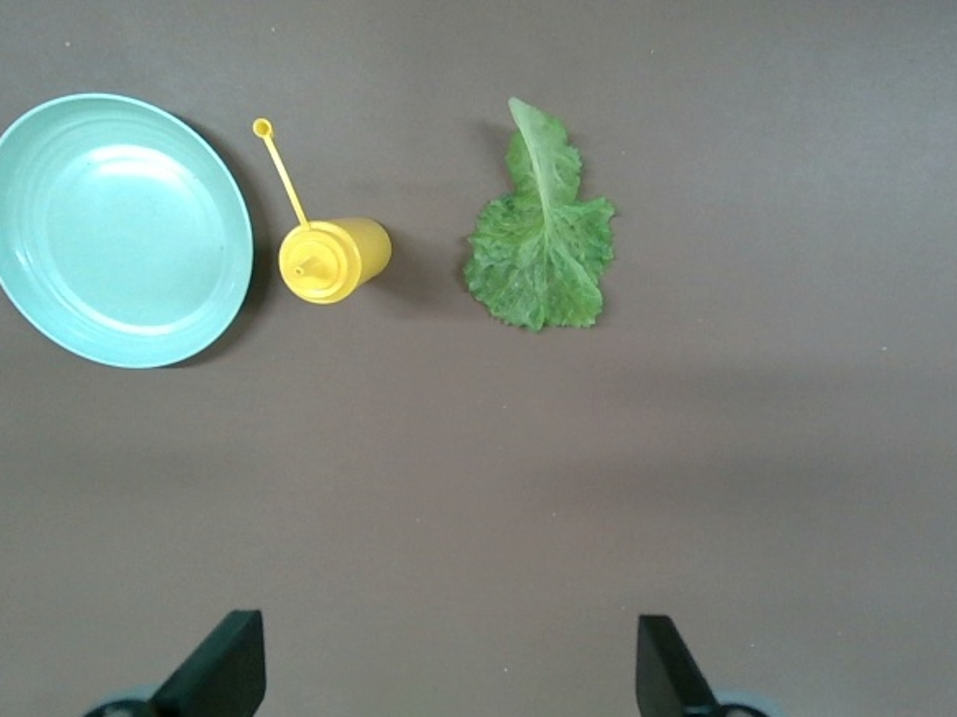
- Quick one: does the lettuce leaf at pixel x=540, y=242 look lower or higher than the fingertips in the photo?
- Higher
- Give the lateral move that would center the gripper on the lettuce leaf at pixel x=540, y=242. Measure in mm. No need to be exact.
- Right: 45 mm
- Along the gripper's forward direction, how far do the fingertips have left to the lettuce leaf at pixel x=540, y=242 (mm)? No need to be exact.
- Around 335 mm
